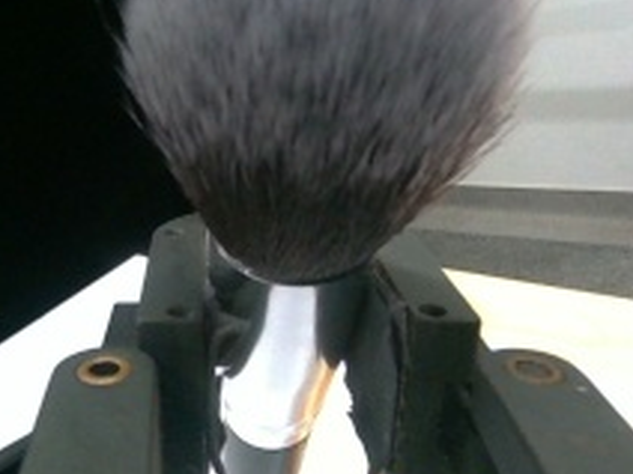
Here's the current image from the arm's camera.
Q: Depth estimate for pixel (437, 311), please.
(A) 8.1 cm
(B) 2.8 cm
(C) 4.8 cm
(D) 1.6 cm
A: (A)
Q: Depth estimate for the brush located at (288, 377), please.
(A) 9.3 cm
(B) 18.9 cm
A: (A)
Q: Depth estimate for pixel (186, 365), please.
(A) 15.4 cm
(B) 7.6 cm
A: (B)
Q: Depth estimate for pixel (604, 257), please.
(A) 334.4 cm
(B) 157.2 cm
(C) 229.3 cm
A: (B)
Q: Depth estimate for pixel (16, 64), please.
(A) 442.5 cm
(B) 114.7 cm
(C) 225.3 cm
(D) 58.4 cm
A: (B)
